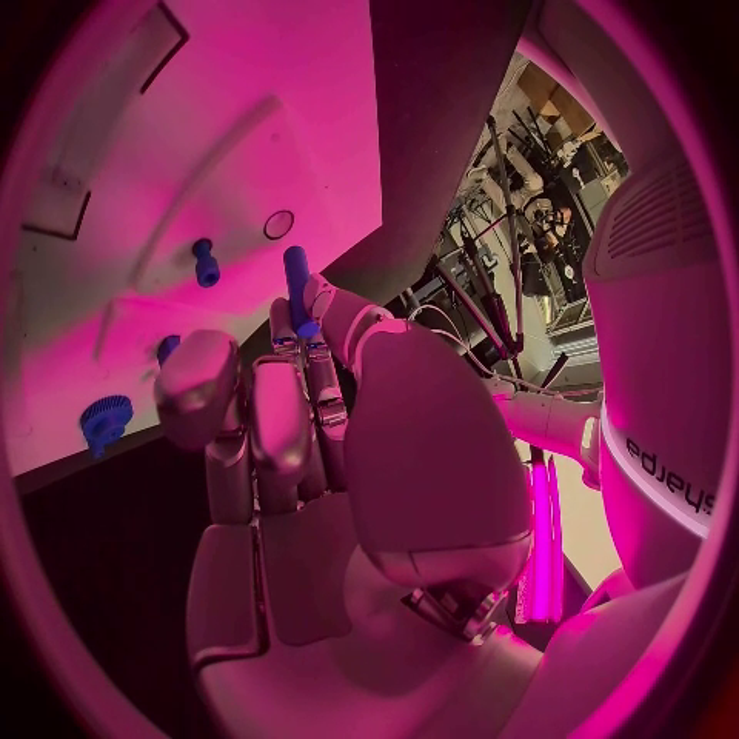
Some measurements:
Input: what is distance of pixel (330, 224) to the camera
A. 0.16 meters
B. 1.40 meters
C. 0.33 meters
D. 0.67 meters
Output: A
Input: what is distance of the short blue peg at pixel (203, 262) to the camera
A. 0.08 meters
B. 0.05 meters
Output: A
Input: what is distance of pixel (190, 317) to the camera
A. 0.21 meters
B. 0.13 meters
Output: B
